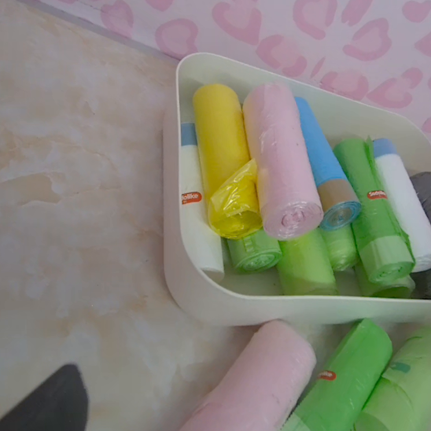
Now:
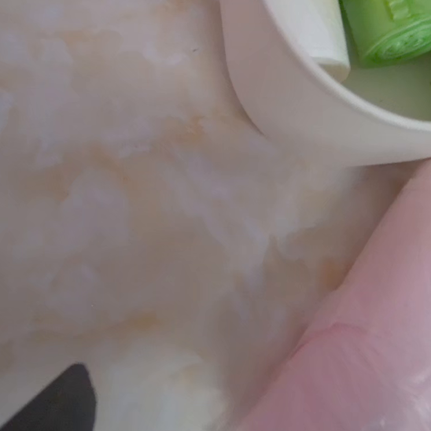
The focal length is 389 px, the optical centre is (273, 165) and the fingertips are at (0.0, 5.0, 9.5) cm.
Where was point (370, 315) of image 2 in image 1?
[224, 398]
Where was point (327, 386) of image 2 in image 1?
[198, 428]
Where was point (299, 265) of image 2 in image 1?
[192, 384]
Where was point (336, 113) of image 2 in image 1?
[213, 295]
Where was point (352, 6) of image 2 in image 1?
[231, 243]
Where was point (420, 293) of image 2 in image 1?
[249, 386]
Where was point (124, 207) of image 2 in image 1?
[97, 344]
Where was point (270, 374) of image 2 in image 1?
out of view
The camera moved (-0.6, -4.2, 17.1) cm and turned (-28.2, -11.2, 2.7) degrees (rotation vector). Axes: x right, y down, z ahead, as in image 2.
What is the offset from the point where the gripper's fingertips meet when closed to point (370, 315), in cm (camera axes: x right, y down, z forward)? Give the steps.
In image 1: (224, 398)
Lens distortion: small, but non-square pixels can throw off triangulation
Estimated depth: about 13.0 cm
Right of the camera: about 3.2 cm
Down from the camera: about 4.7 cm
From the fingertips = (right, down, depth) - fingertips = (3.2, 4.7, 13.0) - (0.0, 5.0, 9.5) = (3.2, -0.3, 3.5) cm
Between the fingers? no
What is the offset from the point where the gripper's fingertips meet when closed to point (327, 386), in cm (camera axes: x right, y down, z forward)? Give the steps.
In image 1: (198, 428)
Lens distortion: small
Without the rotation = (198, 428) rotated by (28.2, 11.2, -2.7) degrees = (288, 204)
Shift in y = 204 - 386 = -182 px
Pixels from centre = 204 - 165 = 39 px
Depth = (focal length * move down - pixels from centre * move ahead) / shift = (389 * (-4.2) - 39 * 17.1) / (-182) = (-1633.8 - 666.9) / (-182) = -2300.7 / (-182) = 12.6 cm
Right of the camera: about 1.7 cm
Down from the camera: about 6.7 cm
From the fingertips = (right, down, depth) - fingertips = (1.7, 6.7, 12.6) - (0.0, 5.0, 9.5) = (1.7, 1.7, 3.1) cm
Between the fingers? no
